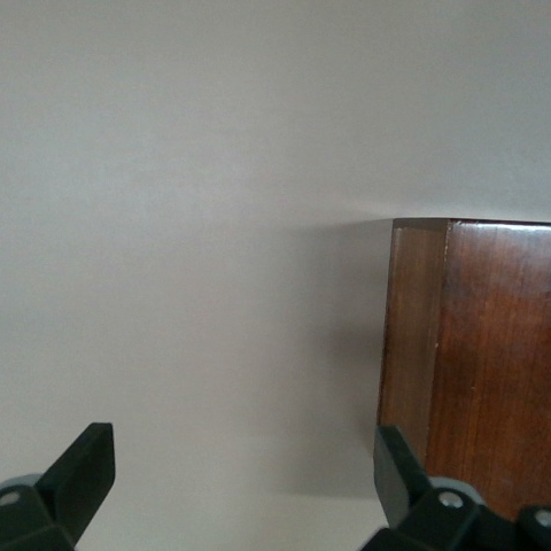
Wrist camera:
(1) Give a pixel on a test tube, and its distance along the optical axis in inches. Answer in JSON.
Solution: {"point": null, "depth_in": null}
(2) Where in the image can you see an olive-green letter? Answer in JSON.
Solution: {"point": null}
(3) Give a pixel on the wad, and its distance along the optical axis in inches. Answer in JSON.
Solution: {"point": null, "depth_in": null}
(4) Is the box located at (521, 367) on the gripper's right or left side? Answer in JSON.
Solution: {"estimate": "right"}
